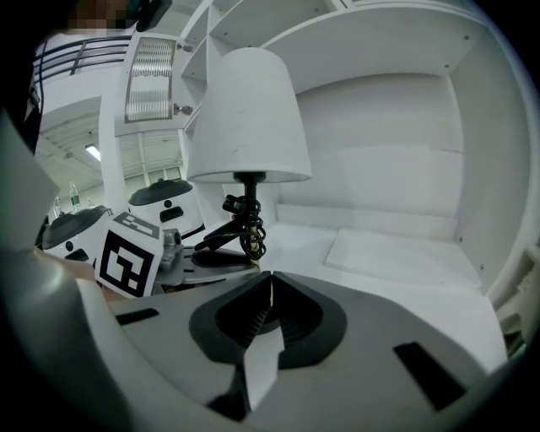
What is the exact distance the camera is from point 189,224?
81.3 cm

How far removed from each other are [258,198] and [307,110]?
362 mm

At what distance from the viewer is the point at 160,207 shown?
646mm

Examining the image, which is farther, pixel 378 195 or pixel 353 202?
pixel 353 202

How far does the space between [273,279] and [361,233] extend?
38.2 cm

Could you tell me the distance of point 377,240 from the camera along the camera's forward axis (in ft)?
1.00

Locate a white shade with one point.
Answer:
(245, 118)

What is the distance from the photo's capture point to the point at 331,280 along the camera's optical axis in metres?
0.23

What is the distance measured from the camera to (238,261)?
170 millimetres

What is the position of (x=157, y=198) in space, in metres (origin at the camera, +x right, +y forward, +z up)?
(-0.721, 0.631, 0.098)

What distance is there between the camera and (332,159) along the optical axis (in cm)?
36.7

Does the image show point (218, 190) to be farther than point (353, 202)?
Yes

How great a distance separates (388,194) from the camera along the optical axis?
29.0 centimetres

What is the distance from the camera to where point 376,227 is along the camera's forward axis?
33.4 centimetres

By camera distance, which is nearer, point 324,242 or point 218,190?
point 324,242

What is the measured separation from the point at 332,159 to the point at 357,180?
10.5 cm

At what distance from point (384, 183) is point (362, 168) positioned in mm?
78

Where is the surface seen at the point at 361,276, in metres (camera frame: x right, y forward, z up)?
(0.183, 0.216, -0.128)
